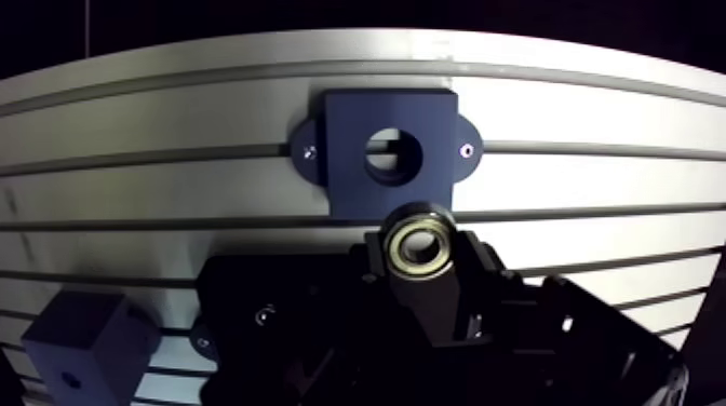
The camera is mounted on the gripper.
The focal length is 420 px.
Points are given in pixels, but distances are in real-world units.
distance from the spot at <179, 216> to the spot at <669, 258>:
0.43m.
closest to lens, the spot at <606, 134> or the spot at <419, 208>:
The spot at <419, 208>.
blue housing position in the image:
<389, 107>
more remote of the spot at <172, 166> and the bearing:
The spot at <172, 166>.
